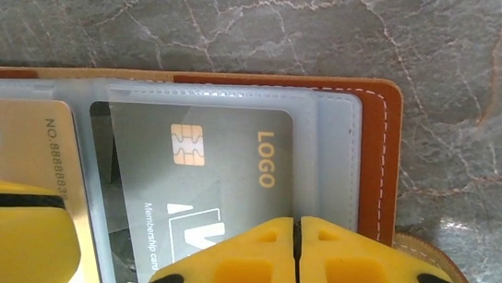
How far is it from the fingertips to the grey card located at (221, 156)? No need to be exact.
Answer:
1 inch
